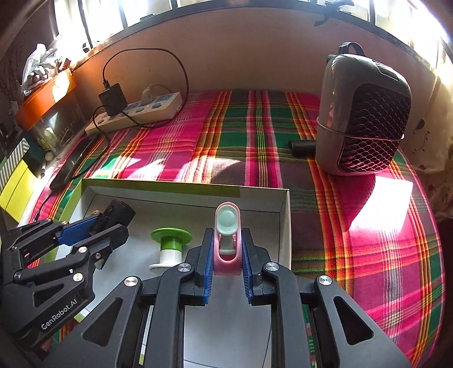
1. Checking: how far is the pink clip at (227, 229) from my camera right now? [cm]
10.9
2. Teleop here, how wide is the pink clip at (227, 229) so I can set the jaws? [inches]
0.7
